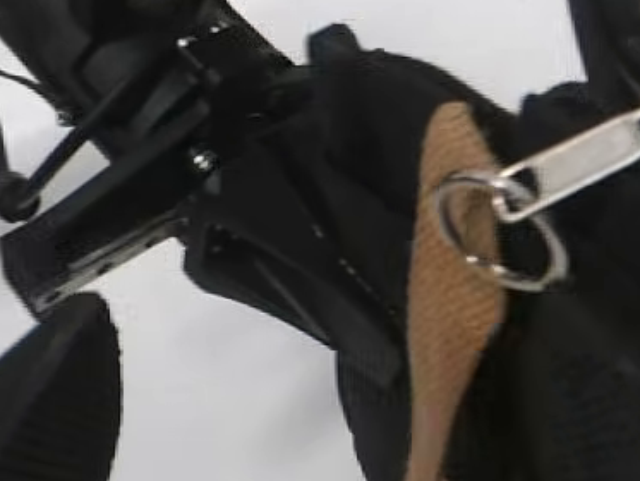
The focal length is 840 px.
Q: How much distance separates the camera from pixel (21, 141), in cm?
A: approximately 54.1 cm
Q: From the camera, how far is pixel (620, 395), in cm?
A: approximately 9.0 cm
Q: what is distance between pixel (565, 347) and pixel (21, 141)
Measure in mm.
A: approximately 495 mm
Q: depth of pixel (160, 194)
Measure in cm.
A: approximately 24.3 cm
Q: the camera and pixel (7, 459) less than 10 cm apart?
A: yes
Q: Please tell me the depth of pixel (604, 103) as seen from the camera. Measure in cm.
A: approximately 16.1 cm
